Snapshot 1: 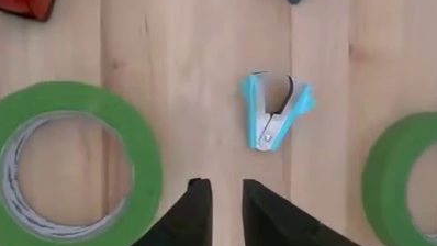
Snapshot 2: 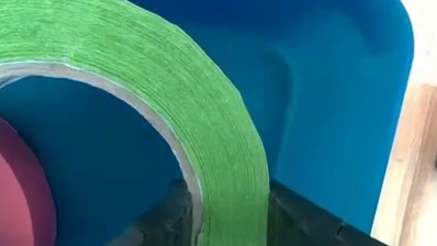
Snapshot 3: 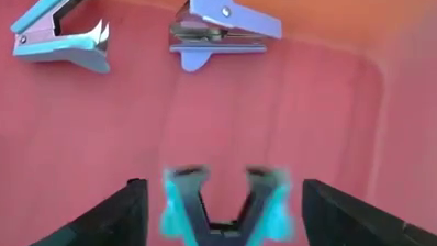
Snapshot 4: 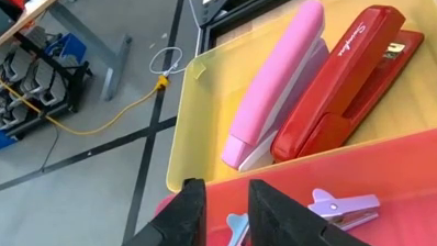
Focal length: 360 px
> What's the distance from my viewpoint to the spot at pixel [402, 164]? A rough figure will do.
about 25cm
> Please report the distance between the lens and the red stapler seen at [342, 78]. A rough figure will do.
about 31cm
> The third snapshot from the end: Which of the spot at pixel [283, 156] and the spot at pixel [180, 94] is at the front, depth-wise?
the spot at pixel [180, 94]
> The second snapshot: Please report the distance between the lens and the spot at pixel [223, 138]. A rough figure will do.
about 9cm
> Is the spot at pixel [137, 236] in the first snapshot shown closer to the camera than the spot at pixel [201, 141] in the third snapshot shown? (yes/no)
no
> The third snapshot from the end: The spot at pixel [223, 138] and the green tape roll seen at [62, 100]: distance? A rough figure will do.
about 9cm
